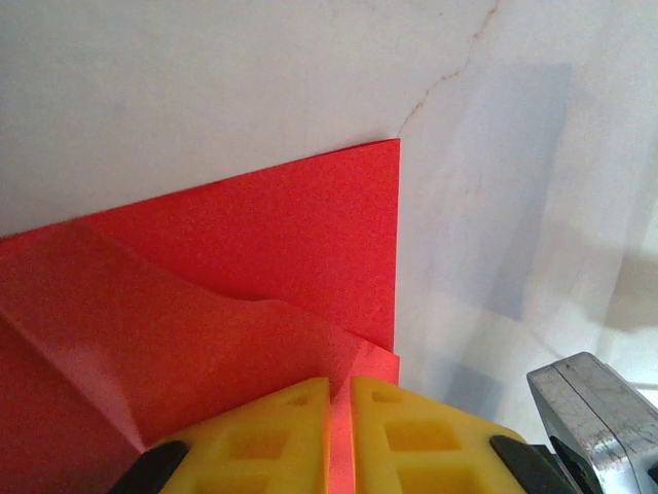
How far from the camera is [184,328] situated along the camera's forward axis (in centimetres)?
6.4

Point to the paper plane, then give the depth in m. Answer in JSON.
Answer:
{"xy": [257, 257], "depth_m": 0.071}

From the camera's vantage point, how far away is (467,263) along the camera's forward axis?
143mm

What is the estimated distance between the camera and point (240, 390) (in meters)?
0.076

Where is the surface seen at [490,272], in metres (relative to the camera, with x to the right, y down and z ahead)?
(0.065, 0.010, 0.163)

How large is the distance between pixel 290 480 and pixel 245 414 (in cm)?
2.1

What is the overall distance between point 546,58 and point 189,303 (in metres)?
0.156

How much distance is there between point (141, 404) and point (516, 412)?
0.274 metres

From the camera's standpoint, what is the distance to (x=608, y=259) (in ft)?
1.384

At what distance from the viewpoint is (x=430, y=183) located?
11.0cm

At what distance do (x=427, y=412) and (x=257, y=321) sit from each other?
0.114 ft

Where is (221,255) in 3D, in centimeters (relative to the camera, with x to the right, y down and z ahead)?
(-1.7, 0.2, 6.6)

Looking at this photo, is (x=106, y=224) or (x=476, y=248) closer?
(x=106, y=224)

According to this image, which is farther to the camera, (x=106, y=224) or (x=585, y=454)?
(x=585, y=454)

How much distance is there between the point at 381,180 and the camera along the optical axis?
0.091 meters

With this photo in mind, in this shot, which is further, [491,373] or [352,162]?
[491,373]

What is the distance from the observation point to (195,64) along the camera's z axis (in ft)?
0.181

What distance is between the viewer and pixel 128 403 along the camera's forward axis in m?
0.060
